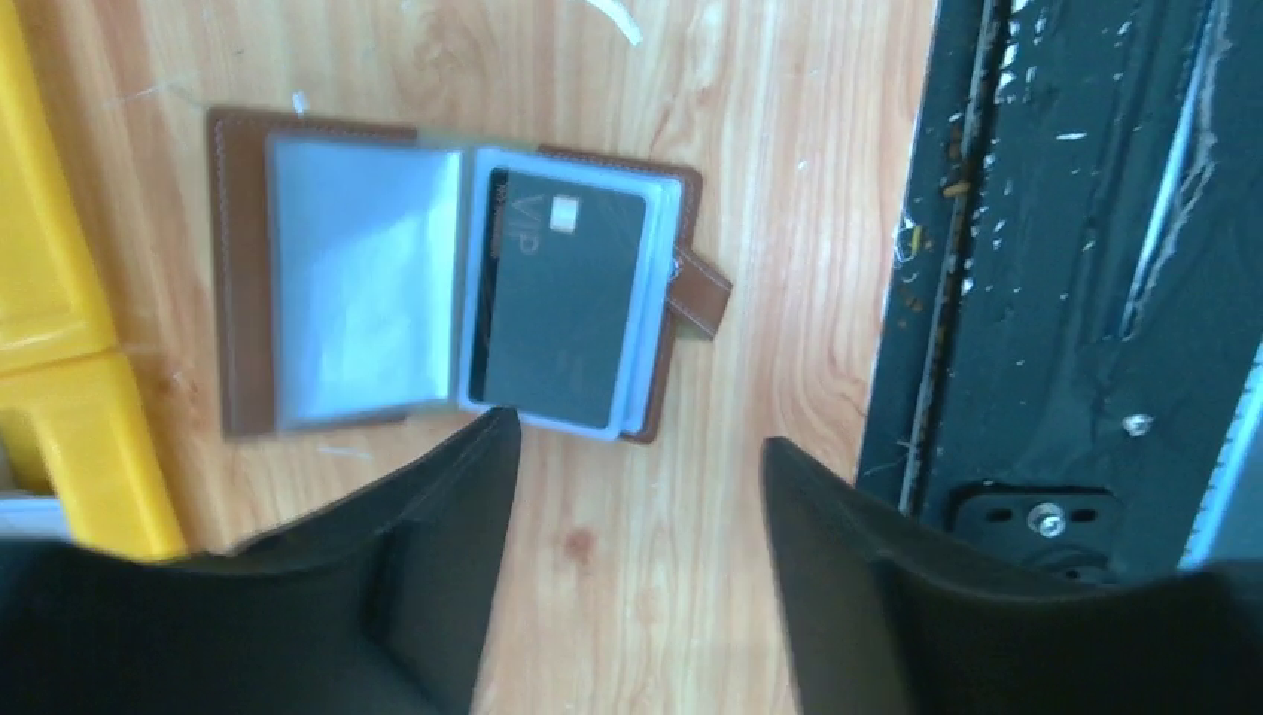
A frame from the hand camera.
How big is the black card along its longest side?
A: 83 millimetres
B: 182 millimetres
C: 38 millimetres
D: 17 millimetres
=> A
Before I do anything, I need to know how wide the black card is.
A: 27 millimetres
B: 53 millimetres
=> B
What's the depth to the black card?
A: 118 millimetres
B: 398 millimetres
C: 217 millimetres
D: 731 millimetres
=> C
